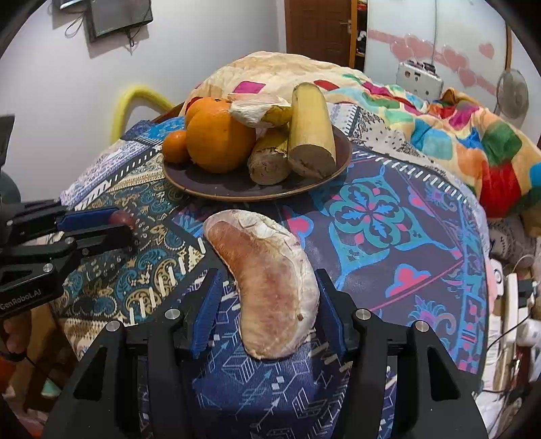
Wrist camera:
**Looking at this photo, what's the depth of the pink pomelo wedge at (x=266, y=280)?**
The pink pomelo wedge at (x=266, y=280) sits about 105 millimetres away.

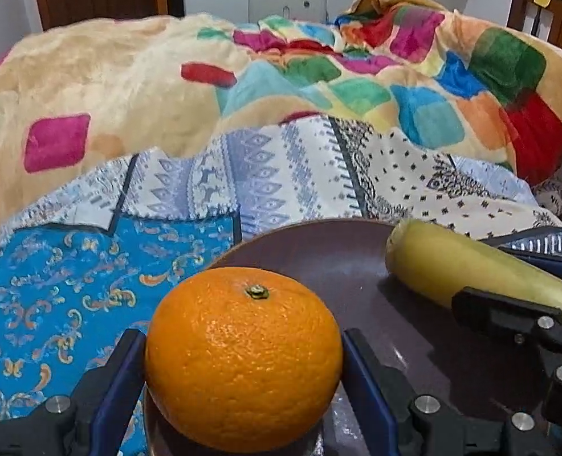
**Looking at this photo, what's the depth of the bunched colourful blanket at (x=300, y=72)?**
The bunched colourful blanket at (x=300, y=72) sits about 540 millimetres away.

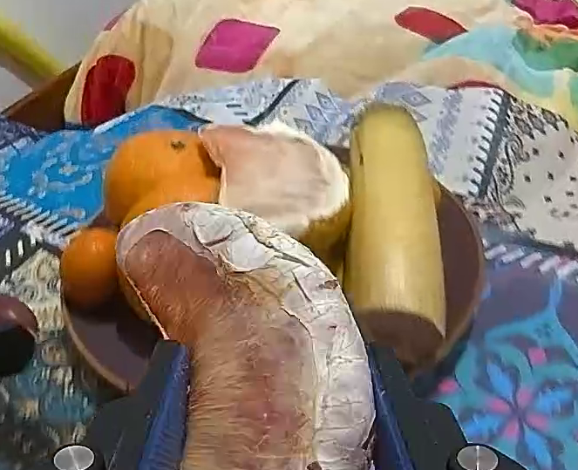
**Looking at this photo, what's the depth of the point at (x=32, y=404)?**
The point at (x=32, y=404) sits about 204 millimetres away.

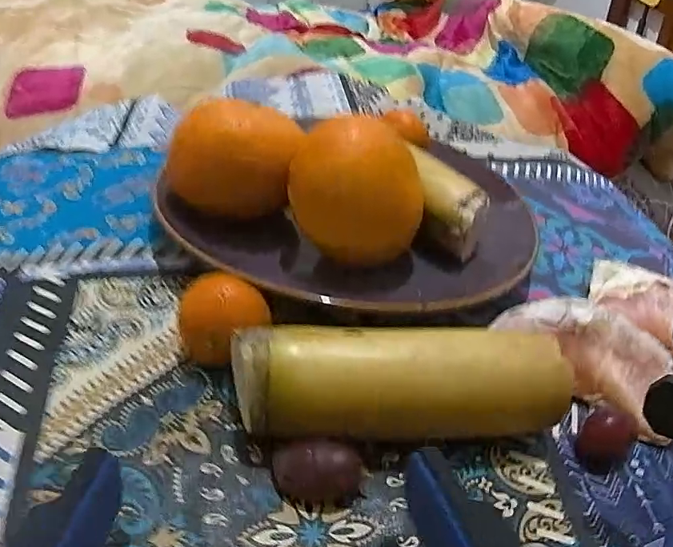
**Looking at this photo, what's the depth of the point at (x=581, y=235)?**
The point at (x=581, y=235) sits about 293 millimetres away.

